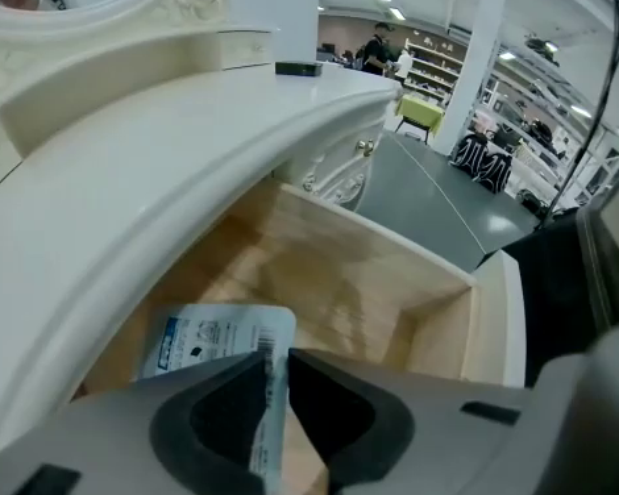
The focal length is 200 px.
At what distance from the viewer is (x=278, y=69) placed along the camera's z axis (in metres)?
0.24

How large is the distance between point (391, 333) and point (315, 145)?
0.664 feet

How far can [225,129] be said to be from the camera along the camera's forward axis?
0.10 meters

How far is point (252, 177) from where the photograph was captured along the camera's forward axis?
0.343ft

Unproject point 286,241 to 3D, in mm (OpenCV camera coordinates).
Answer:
(-23, -6, 199)

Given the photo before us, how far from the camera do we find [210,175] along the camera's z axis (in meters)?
0.08

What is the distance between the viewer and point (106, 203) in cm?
5.9

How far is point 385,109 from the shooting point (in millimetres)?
321

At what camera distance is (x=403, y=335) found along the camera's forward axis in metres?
0.18

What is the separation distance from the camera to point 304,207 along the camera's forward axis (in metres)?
0.17

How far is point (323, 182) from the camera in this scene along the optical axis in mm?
279

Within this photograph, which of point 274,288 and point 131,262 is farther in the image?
point 274,288

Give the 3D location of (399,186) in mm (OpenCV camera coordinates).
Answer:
(685, -457, 1450)

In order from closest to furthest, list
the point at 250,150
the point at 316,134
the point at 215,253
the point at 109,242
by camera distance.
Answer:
the point at 109,242 → the point at 250,150 → the point at 316,134 → the point at 215,253

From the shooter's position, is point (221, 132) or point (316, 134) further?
point (316, 134)

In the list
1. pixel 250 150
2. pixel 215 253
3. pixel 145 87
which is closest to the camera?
pixel 250 150

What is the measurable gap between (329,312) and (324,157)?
0.594 ft

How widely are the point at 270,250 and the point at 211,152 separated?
132mm

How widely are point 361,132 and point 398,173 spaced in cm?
149.8

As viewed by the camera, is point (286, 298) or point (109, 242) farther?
point (286, 298)

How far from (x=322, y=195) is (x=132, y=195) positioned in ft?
0.84

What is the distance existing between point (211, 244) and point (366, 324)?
18.2 centimetres

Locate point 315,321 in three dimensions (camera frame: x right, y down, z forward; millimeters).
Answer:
(7, 68, 178)
